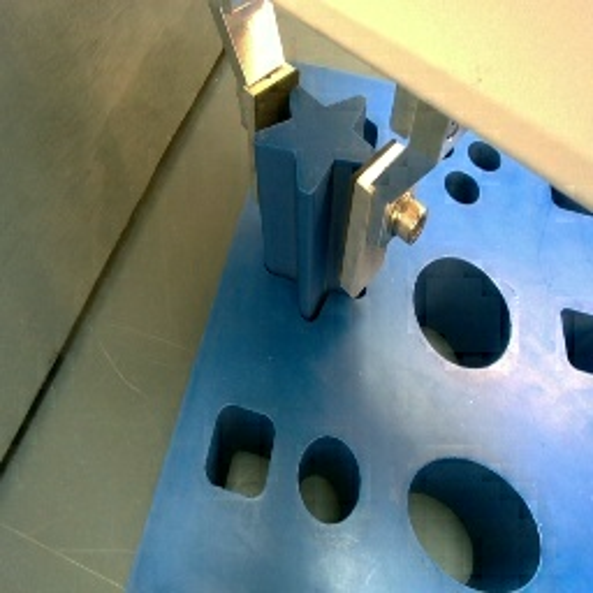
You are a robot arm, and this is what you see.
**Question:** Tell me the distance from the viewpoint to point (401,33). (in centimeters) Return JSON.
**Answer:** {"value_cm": 7.3}

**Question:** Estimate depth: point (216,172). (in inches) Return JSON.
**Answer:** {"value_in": 10.3}

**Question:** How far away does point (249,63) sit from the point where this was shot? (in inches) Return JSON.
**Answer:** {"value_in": 5.0}

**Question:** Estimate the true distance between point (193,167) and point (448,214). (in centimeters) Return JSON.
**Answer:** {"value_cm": 17.4}

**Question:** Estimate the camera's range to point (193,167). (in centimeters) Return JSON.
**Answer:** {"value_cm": 26.1}

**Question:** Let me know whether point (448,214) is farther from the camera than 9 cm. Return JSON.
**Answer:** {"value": true}

